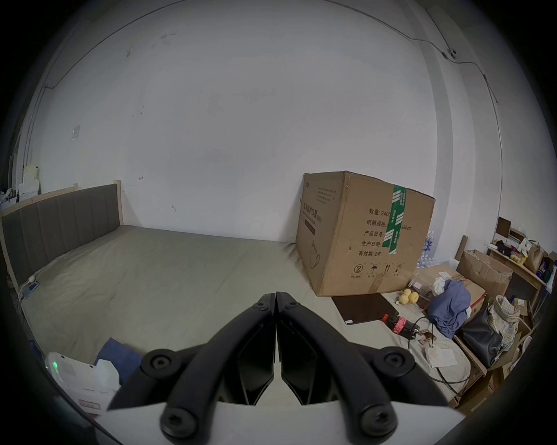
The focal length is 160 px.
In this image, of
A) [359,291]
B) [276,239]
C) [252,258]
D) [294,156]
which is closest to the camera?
[359,291]

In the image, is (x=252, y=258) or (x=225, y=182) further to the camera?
(x=225, y=182)

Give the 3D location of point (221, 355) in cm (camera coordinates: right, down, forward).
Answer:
(-2.1, 4.9, 4.6)

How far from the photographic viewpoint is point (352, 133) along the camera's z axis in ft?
3.339

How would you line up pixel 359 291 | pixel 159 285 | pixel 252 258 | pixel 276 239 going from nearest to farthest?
pixel 159 285, pixel 359 291, pixel 252 258, pixel 276 239

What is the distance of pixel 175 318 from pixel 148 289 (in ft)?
0.644

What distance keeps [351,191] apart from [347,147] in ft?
2.403

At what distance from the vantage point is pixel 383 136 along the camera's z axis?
1.025 meters

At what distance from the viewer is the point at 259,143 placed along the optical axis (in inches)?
39.63

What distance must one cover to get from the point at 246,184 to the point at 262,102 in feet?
1.947

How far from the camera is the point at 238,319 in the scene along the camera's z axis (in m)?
0.070

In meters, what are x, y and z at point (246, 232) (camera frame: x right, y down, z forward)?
(-0.228, 0.068, 1.163)

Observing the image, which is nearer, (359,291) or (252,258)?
(359,291)

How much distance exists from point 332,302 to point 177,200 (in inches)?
46.02

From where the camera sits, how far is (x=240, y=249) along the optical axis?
970 millimetres

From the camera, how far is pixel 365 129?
1.010 m

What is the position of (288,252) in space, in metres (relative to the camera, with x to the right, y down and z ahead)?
(0.060, 0.182, 1.017)

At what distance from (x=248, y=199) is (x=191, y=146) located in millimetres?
561

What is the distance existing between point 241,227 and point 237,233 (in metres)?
0.058

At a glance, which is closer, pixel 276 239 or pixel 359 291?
pixel 359 291

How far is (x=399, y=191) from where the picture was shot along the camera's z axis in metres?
0.527

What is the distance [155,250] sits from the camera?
2.516 ft

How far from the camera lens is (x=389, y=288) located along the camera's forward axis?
2.148 feet
